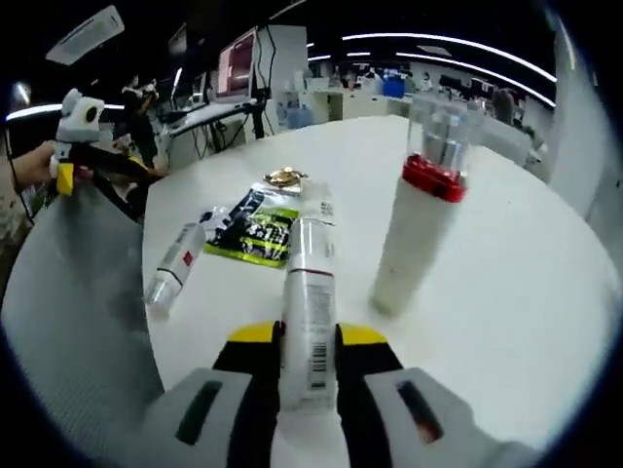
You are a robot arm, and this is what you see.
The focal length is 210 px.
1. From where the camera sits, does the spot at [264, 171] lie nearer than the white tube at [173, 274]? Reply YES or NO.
NO
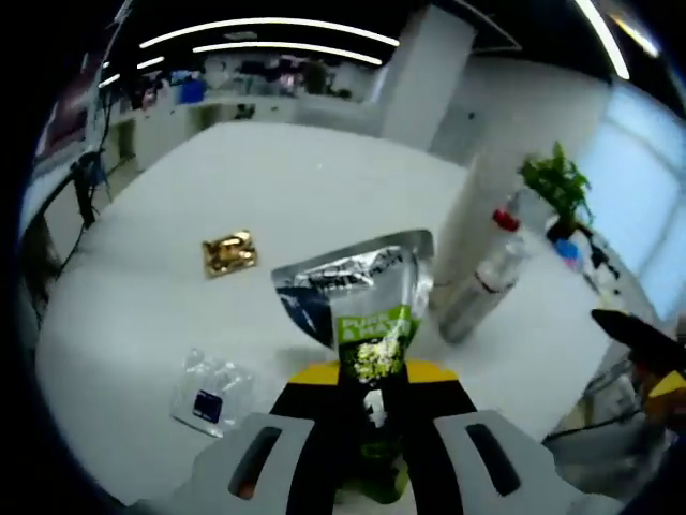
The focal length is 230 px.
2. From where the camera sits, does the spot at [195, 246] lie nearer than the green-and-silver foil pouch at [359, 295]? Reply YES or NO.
NO
